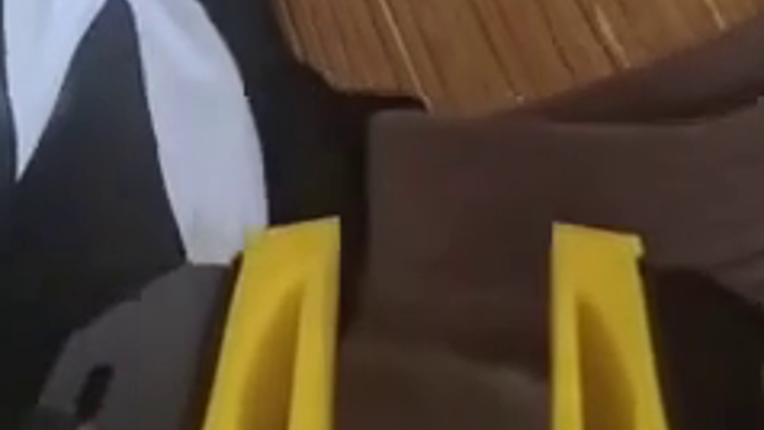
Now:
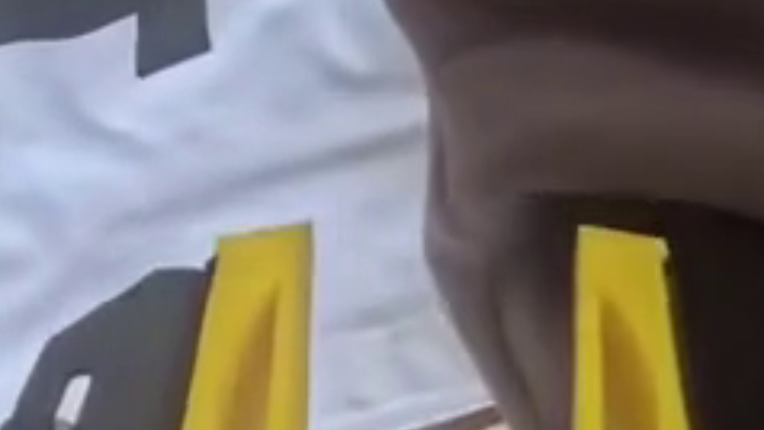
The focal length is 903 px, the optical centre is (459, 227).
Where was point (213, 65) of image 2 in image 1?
out of view
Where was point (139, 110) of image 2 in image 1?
out of view
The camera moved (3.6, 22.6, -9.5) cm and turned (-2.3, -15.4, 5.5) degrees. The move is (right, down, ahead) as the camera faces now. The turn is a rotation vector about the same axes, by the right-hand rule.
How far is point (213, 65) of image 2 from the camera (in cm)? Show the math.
Same point in image 1: out of view, so can't triangulate
Depth ≈ 29.0 cm
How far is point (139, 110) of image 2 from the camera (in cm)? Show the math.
Same point in image 1: out of view, so can't triangulate
Depth ≈ 29.0 cm
